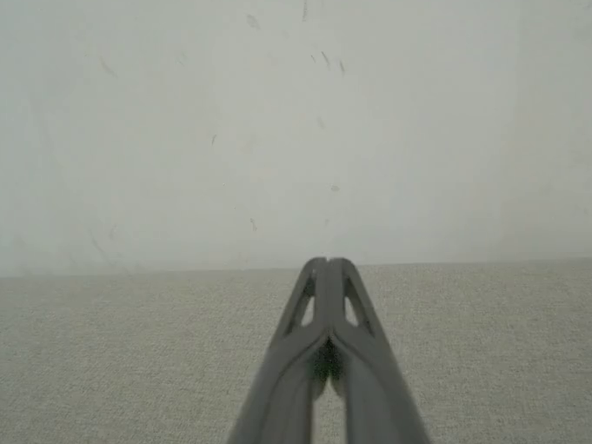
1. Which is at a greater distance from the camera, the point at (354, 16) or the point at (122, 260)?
That's the point at (122, 260).
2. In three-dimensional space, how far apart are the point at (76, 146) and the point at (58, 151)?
I get 3.2 cm.
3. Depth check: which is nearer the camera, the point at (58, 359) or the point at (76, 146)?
The point at (58, 359).
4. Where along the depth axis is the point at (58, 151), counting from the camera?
Roughly 62.8 cm.
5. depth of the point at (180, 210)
About 63.0 cm from the camera.
